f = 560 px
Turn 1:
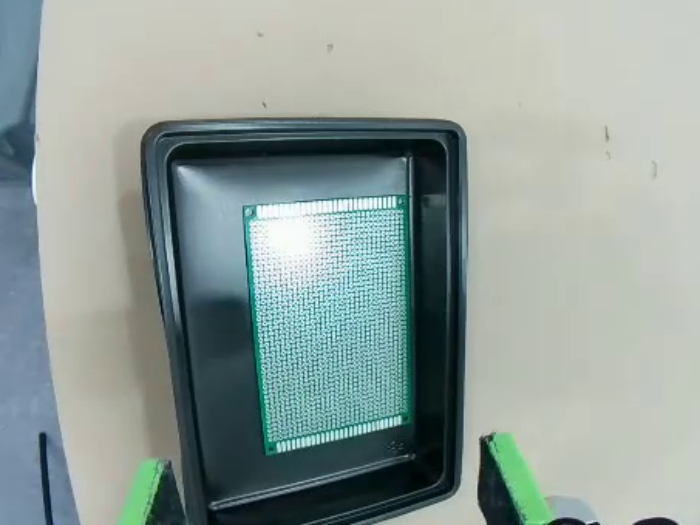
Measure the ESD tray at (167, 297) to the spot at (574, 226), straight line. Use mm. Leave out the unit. 239
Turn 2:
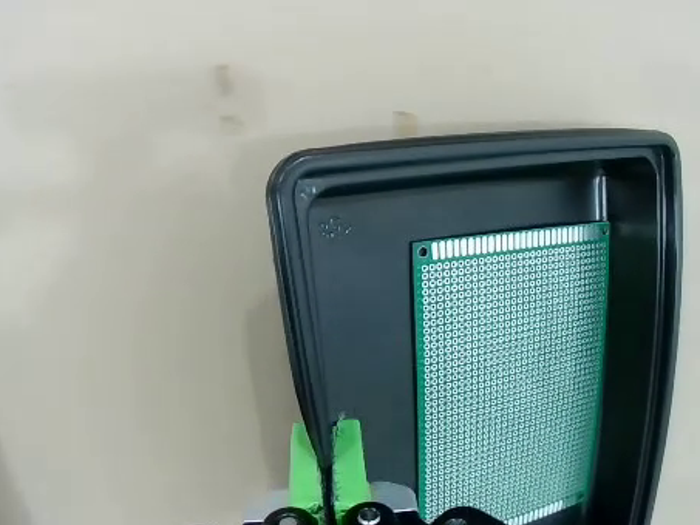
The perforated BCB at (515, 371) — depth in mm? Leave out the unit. 174
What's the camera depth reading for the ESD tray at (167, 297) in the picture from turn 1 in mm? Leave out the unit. 196
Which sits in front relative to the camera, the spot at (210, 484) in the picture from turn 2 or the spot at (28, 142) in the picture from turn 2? spot at (28, 142) in the picture from turn 2
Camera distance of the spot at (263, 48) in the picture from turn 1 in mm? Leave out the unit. 230
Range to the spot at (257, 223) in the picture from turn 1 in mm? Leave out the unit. 240
